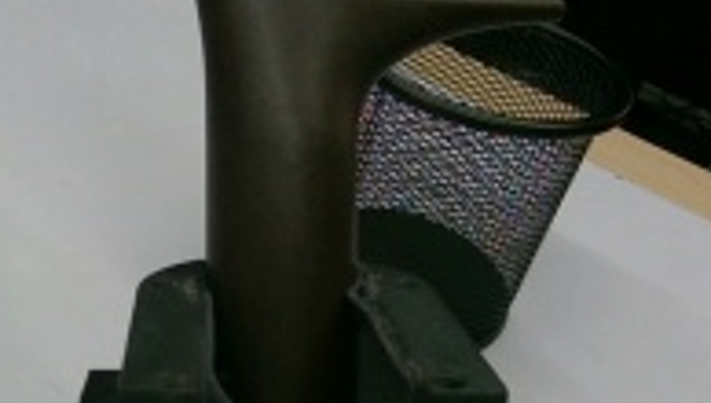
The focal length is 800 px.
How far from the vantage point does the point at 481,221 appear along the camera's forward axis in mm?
255

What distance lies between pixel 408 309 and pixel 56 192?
265 mm

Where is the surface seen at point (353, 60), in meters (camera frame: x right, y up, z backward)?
(-0.001, 0.015, -0.086)

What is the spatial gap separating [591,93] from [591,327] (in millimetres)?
99

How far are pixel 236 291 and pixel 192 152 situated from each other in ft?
0.946

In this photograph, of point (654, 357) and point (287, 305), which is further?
point (654, 357)

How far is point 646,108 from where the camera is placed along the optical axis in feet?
6.533

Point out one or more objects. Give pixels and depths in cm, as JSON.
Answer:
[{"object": "handle", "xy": [284, 210], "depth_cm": 8.3}, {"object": "cup", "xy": [470, 181], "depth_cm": 24.5}]

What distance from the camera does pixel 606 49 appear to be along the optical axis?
1.720 metres

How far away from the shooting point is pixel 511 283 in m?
0.285

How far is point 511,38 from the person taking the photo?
0.296 meters

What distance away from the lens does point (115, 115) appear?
0.372 m

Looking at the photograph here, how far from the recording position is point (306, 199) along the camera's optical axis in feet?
0.272

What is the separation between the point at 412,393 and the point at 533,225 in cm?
20.5

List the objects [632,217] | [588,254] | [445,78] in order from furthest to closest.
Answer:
[632,217]
[588,254]
[445,78]

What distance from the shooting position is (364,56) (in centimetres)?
8.6

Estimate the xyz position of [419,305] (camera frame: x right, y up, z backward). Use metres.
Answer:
(0.006, -0.011, -0.083)

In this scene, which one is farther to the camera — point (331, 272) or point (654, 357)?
point (654, 357)
